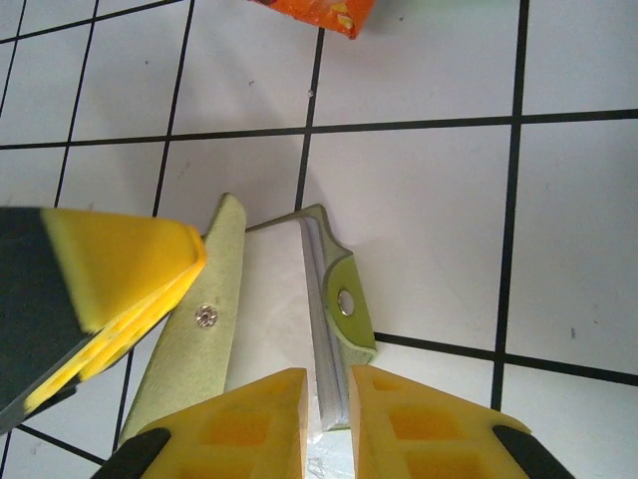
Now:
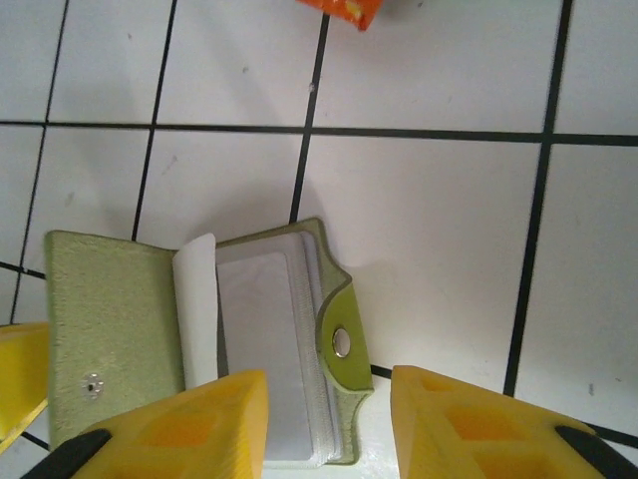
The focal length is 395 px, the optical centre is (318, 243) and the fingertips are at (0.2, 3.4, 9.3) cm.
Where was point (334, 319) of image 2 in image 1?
[338, 283]
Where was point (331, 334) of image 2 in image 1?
[336, 295]
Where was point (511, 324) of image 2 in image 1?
[498, 282]
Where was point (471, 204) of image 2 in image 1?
[455, 181]
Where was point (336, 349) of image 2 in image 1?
[341, 308]
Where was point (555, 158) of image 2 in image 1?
[524, 136]
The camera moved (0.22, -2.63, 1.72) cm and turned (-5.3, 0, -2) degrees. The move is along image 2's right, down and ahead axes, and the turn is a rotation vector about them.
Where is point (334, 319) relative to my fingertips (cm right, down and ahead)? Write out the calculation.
Same point in image 1: (338, 283)
Lens distortion: small
Without the rotation = (338, 283) rotated by (5.3, 0, 2) degrees = (337, 247)
Disparity in y = 247 − 319 = -72 px
Pixels from centre = 247 − 243 = 4 px
Depth = (focal length × move down − pixels from centre × move ahead) ÷ disparity = (395 × (-2.63) − 4 × 1.72) ÷ (-72) = (-1038.85 − 6.88) ÷ (-72) = -1045.73 ÷ (-72) = 14.5 cm
Right of the camera = (x − centre x) × depth ÷ focal length = (334 − 318) × 14.5 ÷ 395 = 0.6 cm
Down from the camera = (y − centre y) × depth ÷ focal length = (319 − 243) × 14.5 ÷ 395 = 2.8 cm
Offset = (right, down, depth) − fingertips = (0.6, 2.8, 14.5) − (0.2, 3.4, 9.3) = (0.4, -0.6, 5.2) cm
Between the fingers? no
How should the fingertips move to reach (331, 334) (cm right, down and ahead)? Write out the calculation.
Same point in image 1: (336, 295)
Lens distortion: small
Without the rotation = (336, 295) rotated by (5.3, 0, 2) degrees = (335, 259)
Disparity in y = 259 − 334 = -75 px
Pixels from centre = 259 − 243 = 16 px
Depth = (focal length × move down − pixels from centre × move ahead) ÷ disparity = (395 × (-2.63) − 16 × 1.72) ÷ (-75) = (-1038.85 − 27.52) ÷ (-75) = -1066.37 ÷ (-75) = 14.2 cm
Right of the camera = (x − centre x) × depth ÷ focal length = (331 − 318) × 14.2 ÷ 395 = 0.5 cm
Down from the camera = (y − centre y) × depth ÷ focal length = (334 − 243) × 14.2 ÷ 395 = 3.3 cm
Offset = (right, down, depth) − fingertips = (0.5, 3.3, 14.2) − (0.2, 3.4, 9.3) = (0.3, -0.1, 4.9) cm
Between the fingers? no
